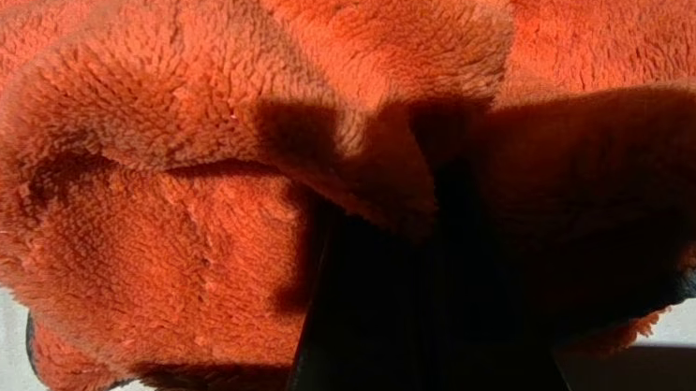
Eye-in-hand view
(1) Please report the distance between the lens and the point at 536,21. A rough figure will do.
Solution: about 12 centimeters
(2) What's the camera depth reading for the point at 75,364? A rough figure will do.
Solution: about 13 centimeters
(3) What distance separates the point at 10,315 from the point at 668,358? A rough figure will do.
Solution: about 16 centimeters
